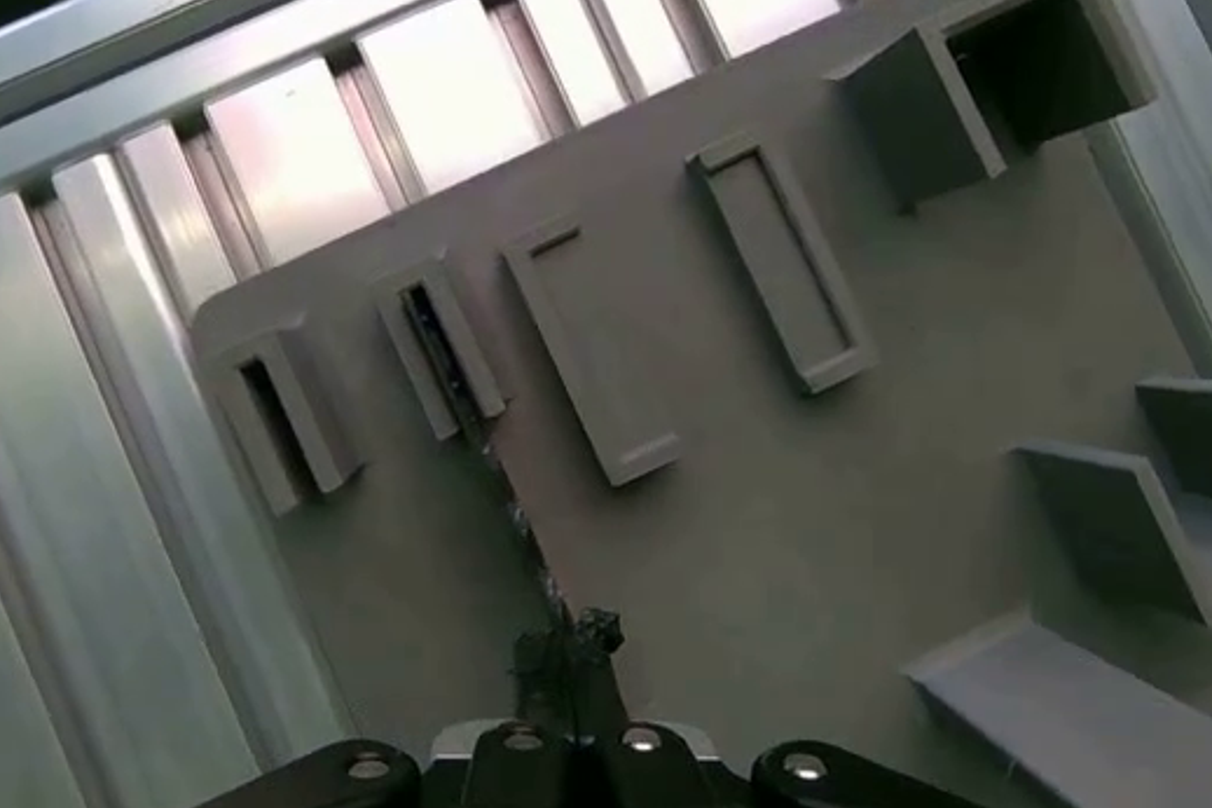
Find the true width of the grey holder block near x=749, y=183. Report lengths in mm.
~18 mm
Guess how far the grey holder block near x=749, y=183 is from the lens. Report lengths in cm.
~20.4 cm
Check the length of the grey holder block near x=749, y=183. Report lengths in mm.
~57 mm
